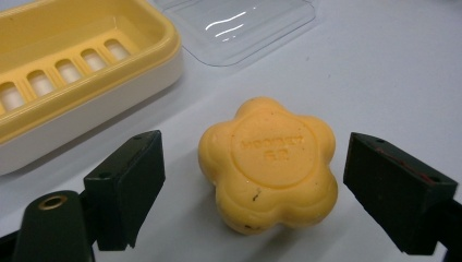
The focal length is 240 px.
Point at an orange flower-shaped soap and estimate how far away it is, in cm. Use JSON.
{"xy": [267, 150], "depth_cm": 9.9}
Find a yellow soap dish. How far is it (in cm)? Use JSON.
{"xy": [81, 46], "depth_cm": 16.9}
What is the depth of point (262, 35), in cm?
19.8
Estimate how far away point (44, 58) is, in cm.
16.0
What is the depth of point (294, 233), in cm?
11.5
